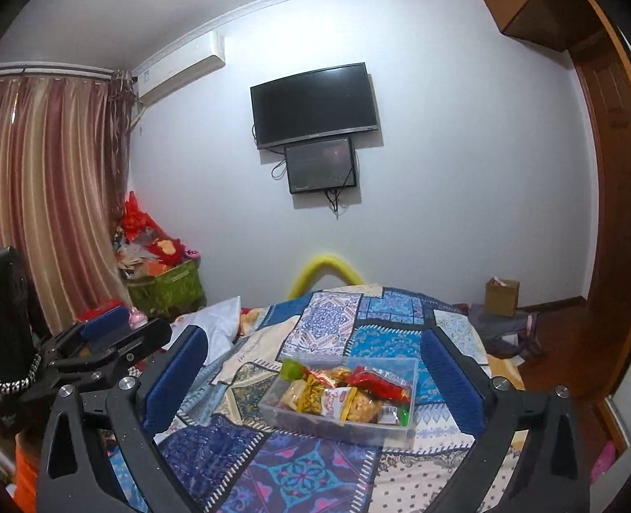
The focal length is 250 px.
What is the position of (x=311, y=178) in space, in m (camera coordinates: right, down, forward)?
(-0.021, -0.446, 1.414)

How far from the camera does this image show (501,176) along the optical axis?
120.1 cm

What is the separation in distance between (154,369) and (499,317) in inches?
61.01

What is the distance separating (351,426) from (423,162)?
4.570 ft

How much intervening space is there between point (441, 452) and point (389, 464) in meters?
0.084

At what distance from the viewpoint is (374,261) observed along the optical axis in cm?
154.6

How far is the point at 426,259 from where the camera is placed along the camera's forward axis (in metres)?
1.464

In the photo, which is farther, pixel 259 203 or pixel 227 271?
pixel 227 271

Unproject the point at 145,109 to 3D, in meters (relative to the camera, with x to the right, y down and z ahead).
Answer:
(-1.486, -1.302, 1.600)

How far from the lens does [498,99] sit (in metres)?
1.056

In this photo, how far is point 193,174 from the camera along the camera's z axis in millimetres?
1663

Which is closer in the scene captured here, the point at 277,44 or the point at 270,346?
the point at 270,346

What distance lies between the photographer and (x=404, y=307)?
71.9 centimetres

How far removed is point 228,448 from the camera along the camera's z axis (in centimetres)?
34.8

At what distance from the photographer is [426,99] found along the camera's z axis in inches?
47.04

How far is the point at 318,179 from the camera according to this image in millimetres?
1409

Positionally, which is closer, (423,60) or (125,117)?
(423,60)

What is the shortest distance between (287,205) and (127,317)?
142.9 cm

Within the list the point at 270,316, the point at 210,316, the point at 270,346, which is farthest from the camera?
the point at 210,316

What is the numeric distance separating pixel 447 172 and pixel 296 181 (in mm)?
896

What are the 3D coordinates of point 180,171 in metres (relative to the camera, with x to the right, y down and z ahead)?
(-1.022, -0.649, 1.679)

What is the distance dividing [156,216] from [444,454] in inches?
90.42

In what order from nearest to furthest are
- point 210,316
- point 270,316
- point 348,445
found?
1. point 348,445
2. point 270,316
3. point 210,316
